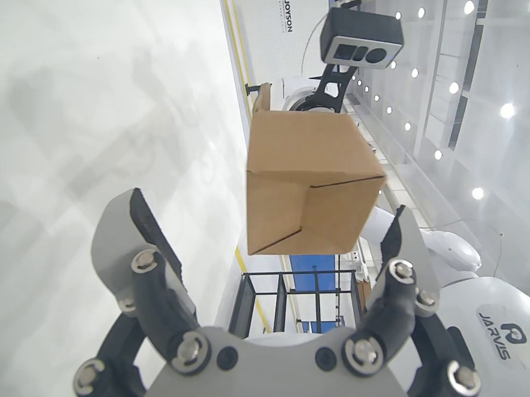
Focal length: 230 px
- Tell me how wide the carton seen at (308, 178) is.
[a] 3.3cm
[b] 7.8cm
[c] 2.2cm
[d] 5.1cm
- b
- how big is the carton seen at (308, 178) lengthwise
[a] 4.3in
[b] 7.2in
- a
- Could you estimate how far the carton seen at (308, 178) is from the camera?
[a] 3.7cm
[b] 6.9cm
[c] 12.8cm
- c
